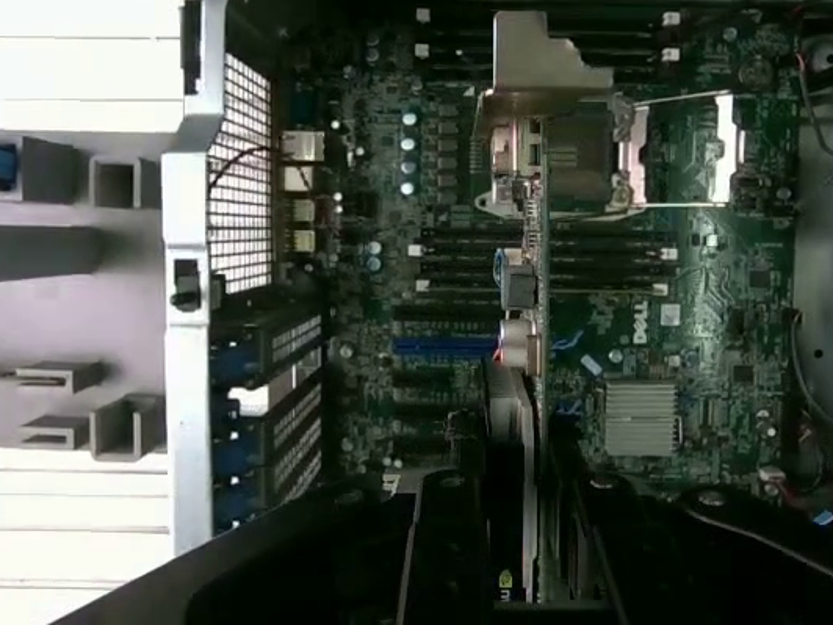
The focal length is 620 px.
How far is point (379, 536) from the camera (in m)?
0.098
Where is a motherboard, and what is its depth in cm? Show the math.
Location: (666, 182)
Edges: (287, 242), (793, 252)
Size in the image = √((793 − 287)² + (252 − 242)²) = 506 px
True size ≈ 30.3 cm
Distance = focal length × true size ÷ size in the image = 620 × 30.3 ÷ 506 = 37.1 cm
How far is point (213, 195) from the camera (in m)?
0.259
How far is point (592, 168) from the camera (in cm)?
37.0
